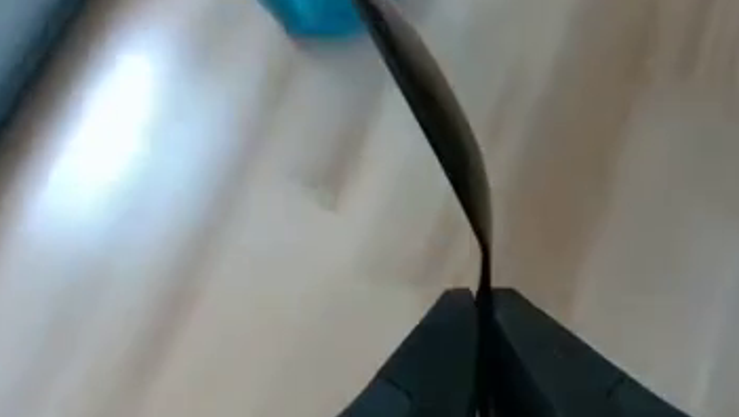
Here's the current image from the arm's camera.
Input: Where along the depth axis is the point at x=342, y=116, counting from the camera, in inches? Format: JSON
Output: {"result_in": 10.4}
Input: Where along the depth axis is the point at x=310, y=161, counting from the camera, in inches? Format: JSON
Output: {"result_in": 10.3}
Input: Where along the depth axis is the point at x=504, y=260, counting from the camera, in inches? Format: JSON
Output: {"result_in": 8.5}
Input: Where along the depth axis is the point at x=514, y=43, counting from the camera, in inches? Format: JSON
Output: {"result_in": 9.7}
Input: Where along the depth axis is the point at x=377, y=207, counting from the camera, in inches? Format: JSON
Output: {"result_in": 9.5}
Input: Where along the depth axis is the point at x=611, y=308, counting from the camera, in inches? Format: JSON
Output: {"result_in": 7.7}
